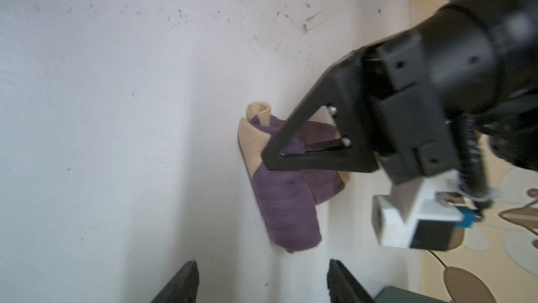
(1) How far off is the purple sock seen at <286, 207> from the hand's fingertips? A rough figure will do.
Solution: 7 cm.
